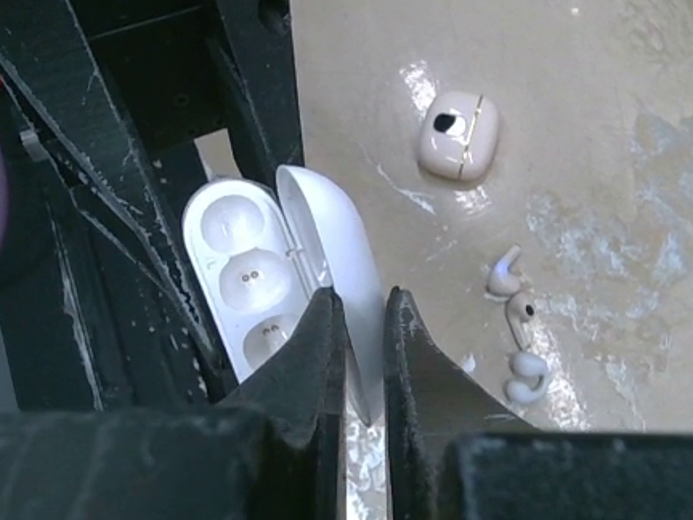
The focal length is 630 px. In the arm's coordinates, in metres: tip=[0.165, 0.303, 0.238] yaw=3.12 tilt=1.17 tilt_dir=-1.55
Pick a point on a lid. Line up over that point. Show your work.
Lid: at (323, 219)
Spot straight below the gripper: (409, 367)
Error right in the picture ~ -0.008 m
Error up in the picture ~ 0.015 m
Picture right, in the arm's axes = (cos(yaw), sin(yaw)) = (cos(3.12), sin(3.12)) = (-1.000, 0.022)
Picture up, in the arm's axes = (-sin(yaw), cos(yaw)) = (-0.022, -1.000)
Move = error right * picture right + error up * picture up = -0.008 * (-1.000, 0.022) + 0.015 * (-0.022, -1.000) = (0.008, -0.015) m
New position = tip + move = (0.165, 0.303) + (0.008, -0.015) = (0.173, 0.288) m
Length of the move = sqrt(0.008**2 + (-0.015)**2) = 0.017 m
Lined up before moving (within 0.02 m)? 0.017 < 0.02, so yes
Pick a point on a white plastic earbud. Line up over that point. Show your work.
White plastic earbud: at (501, 283)
Spot straight below the gripper: (409, 367)
Error right in the picture ~ 0.053 m
Error up in the picture ~ 0.045 m
Picture right, in the arm's axes = (cos(yaw), sin(yaw)) = (cos(3.12), sin(3.12)) = (-1.000, 0.022)
Picture up, in the arm's axes = (-sin(yaw), cos(yaw)) = (-0.022, -1.000)
Move = error right * picture right + error up * picture up = 0.053 * (-1.000, 0.022) + 0.045 * (-0.022, -1.000) = (-0.054, -0.044) m
New position = tip + move = (0.165, 0.303) + (-0.054, -0.044) = (0.111, 0.259) m
Length of the move = sqrt((-0.054)**2 + (-0.044)**2) = 0.070 m
Lined up before moving (within 0.02 m)? 0.070 >= 0.02, so no
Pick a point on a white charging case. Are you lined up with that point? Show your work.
White charging case: at (262, 255)
Spot straight below the gripper: (409, 367)
Error right in the picture ~ -0.024 m
Error up in the picture ~ 0.009 m
Picture right, in the arm's axes = (cos(yaw), sin(yaw)) = (cos(3.12), sin(3.12)) = (-1.000, 0.022)
Picture up, in the arm's axes = (-sin(yaw), cos(yaw)) = (-0.022, -1.000)
Move = error right * picture right + error up * picture up = -0.024 * (-1.000, 0.022) + 0.009 * (-0.022, -1.000) = (0.024, -0.010) m
New position = tip + move = (0.165, 0.303) + (0.024, -0.010) = (0.189, 0.293) m
Length of the move = sqrt(0.024**2 + (-0.010)**2) = 0.026 m
Lined up (within 0.02 m)? 0.026 >= 0.02, so no
